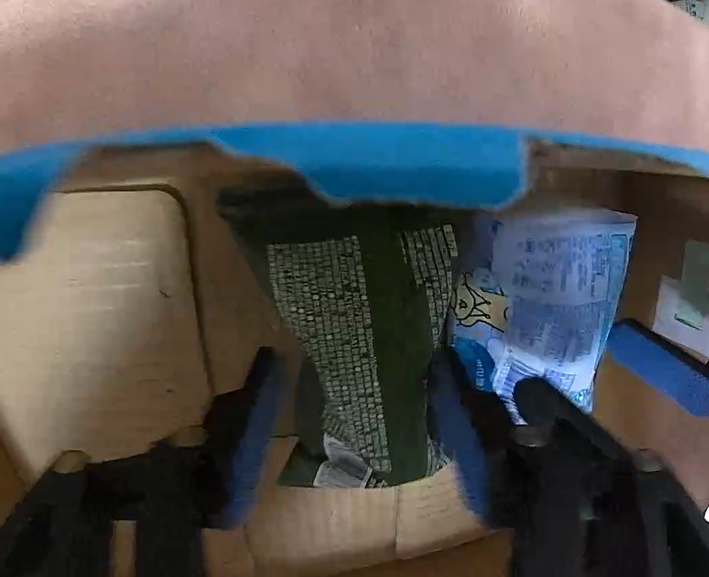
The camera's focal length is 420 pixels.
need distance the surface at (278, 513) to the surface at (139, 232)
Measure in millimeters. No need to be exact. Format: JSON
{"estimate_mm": 157}
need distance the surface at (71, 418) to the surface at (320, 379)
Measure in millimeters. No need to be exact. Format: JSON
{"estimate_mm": 123}
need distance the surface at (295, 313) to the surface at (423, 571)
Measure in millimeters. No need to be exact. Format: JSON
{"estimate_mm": 213}
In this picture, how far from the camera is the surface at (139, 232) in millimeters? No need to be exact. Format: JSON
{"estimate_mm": 132}
